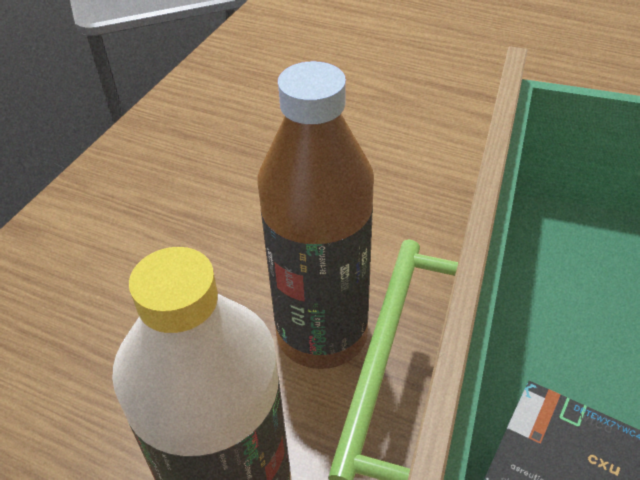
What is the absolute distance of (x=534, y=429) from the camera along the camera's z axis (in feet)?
0.986

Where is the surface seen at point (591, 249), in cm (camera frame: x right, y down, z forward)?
(18.4, 0.6, 46.4)

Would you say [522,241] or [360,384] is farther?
[522,241]

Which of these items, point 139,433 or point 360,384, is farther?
point 360,384

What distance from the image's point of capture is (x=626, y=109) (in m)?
0.432

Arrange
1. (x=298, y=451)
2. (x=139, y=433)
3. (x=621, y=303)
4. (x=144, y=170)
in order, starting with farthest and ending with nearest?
(x=144, y=170) > (x=621, y=303) > (x=298, y=451) > (x=139, y=433)

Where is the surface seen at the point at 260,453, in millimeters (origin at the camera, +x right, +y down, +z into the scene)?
(-26, 92, 296)

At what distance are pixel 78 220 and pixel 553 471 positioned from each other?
378 mm

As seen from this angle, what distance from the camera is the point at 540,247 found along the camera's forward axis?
1.530ft

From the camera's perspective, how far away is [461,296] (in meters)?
0.297

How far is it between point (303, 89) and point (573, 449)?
0.636 ft

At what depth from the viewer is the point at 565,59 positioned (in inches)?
25.60

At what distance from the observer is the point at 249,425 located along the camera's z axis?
0.900ft

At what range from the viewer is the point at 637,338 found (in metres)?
0.413

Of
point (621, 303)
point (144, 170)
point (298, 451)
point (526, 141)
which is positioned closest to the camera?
point (298, 451)

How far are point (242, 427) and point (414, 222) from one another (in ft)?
0.883

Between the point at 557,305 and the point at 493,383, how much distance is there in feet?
0.245

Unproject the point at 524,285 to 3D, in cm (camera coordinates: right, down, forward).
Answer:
(13.2, 2.9, 44.4)

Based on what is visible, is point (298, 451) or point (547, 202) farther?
point (547, 202)

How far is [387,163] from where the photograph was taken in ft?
1.813

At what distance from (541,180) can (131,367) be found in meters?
0.336

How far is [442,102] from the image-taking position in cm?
60.8

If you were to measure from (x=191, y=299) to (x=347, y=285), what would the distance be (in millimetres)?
145
